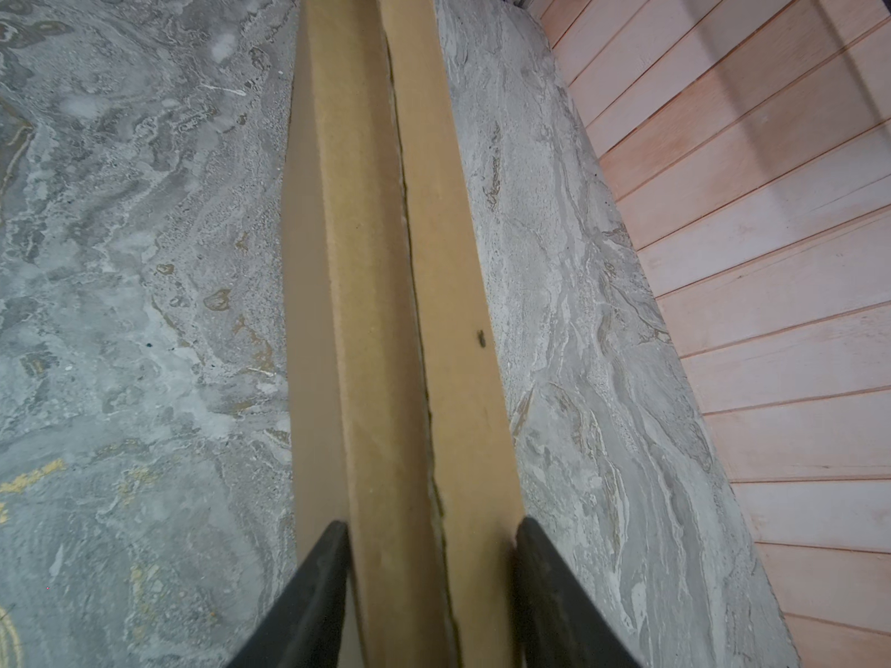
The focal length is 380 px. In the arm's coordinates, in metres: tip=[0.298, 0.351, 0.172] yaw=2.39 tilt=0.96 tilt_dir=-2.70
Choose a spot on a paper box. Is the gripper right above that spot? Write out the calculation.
Paper box: pixel (373, 290)
Going straight down, the gripper lands at: (426, 539)
Offset right in the image ≈ -0.021 m
Offset up in the image ≈ 0.055 m
Image right, in the arm's axes = (cos(yaw), sin(yaw)) = (cos(2.39), sin(2.39)) = (-0.731, 0.683)
Image up, in the arm's axes = (-sin(yaw), cos(yaw)) = (-0.683, -0.731)
Move = offset right × image right + offset up × image up = -0.021 × (-0.731, 0.683) + 0.055 × (-0.683, -0.731) = (-0.022, -0.055) m
New position = tip + move = (0.298, 0.351) + (-0.022, -0.055) = (0.276, 0.296) m
Distance to move = √((-0.022)² + (-0.055)²) = 0.059 m
Lined up (within 0.02 m)? 0.059 ≥ 0.02, so no
